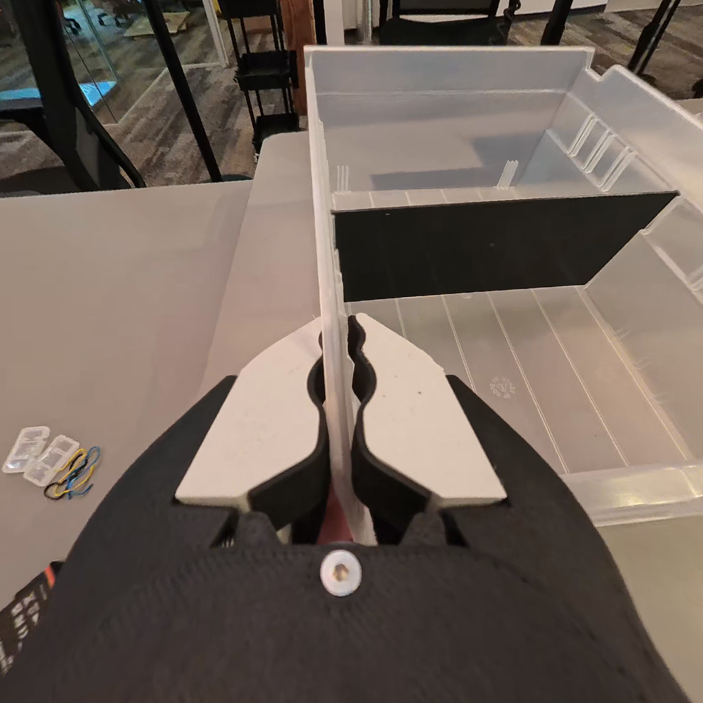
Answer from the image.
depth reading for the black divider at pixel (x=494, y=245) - 0.203 m.
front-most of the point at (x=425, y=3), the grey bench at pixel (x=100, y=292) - The grey bench at pixel (x=100, y=292).
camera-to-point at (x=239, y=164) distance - 1.925 m.
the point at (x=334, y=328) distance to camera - 0.114 m.
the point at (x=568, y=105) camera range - 0.249 m.
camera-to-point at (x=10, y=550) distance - 0.224 m.
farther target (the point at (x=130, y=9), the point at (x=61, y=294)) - The point at (x=130, y=9).
